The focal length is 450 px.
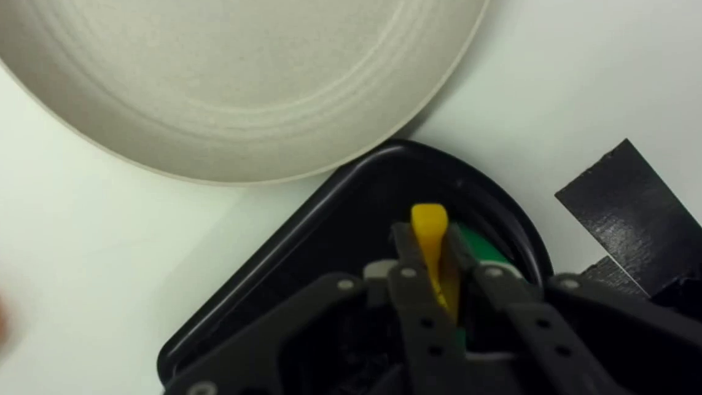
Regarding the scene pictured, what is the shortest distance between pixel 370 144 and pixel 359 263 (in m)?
0.10

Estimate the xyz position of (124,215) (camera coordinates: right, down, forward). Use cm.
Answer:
(-14.4, 1.1, 28.3)

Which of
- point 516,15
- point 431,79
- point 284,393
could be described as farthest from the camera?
point 516,15

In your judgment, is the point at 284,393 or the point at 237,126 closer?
the point at 284,393

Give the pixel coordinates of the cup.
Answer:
[482,246]

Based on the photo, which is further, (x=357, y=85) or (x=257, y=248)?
(x=257, y=248)

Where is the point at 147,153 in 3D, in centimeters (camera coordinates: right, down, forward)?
(-10.7, -2.3, 23.3)

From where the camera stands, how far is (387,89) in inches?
9.11

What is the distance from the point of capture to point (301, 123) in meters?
0.25

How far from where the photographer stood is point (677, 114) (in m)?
0.26

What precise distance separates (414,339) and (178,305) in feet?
0.85

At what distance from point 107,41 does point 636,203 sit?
0.32 meters

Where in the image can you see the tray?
[319,238]

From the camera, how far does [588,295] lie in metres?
0.12

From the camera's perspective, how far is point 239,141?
24.7 centimetres

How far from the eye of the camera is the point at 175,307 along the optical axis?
310mm

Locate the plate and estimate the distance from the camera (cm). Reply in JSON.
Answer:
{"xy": [240, 65], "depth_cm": 23.8}

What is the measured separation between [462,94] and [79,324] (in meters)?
0.30

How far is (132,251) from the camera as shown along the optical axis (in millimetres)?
293

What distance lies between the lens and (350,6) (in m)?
0.23
